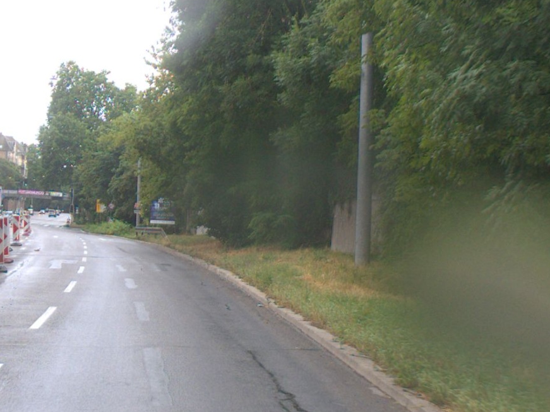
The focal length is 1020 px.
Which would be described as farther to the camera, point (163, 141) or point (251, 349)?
point (163, 141)

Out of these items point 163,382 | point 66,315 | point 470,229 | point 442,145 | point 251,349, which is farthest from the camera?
point 470,229

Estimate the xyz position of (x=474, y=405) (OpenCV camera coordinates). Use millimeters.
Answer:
(1437, 1378, 7550)

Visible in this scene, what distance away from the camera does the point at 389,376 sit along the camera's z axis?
31.3 feet

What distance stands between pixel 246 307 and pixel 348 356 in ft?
21.6

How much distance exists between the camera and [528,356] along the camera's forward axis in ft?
34.2

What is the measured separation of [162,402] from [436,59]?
6665 millimetres

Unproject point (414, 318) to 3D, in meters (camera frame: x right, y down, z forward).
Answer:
(1.78, 1.38, 13.33)

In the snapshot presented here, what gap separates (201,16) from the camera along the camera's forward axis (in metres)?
32.9

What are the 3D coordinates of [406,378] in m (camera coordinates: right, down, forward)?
(1.19, 1.49, 9.36)

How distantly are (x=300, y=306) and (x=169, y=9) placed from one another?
19.5 metres

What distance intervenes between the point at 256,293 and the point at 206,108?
18311 millimetres

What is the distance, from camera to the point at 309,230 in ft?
104

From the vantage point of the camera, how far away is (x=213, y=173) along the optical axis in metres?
36.5

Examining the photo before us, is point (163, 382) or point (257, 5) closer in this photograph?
point (163, 382)

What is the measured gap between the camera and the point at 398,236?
23565 mm

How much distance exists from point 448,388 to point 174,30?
28.7 metres

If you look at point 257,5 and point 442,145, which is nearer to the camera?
point 442,145

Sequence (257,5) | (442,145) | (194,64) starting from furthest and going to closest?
(194,64) → (257,5) → (442,145)

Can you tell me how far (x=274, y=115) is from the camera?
33565 millimetres

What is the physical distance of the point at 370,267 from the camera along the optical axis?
2347 centimetres

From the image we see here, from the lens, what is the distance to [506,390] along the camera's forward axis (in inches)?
311

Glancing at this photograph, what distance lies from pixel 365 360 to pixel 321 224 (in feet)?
68.3
